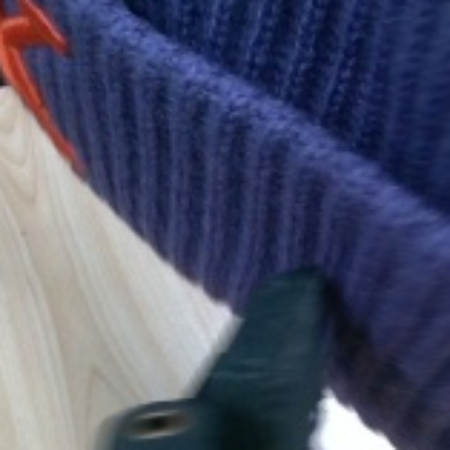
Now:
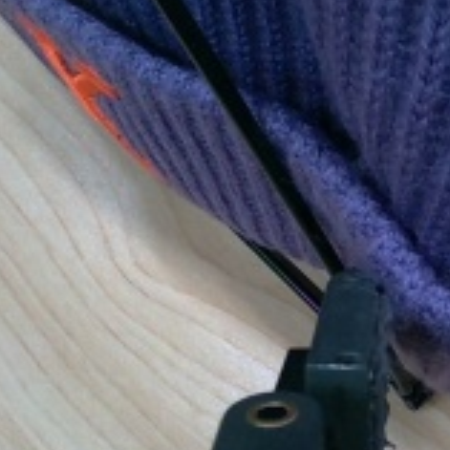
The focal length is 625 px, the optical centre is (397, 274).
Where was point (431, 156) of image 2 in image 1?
on the gripper
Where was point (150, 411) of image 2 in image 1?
out of view
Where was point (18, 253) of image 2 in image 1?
out of view
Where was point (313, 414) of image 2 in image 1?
on the gripper
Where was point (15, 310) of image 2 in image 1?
out of view
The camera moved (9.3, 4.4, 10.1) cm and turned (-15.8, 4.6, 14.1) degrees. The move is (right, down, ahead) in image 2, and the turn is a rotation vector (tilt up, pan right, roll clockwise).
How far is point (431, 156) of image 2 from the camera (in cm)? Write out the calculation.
In image 1: it moves with the camera, so can't triangulate
Depth ≈ 6.7 cm
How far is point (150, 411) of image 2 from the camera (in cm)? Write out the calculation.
In image 1: out of view, so can't triangulate
Depth ≈ 15.4 cm
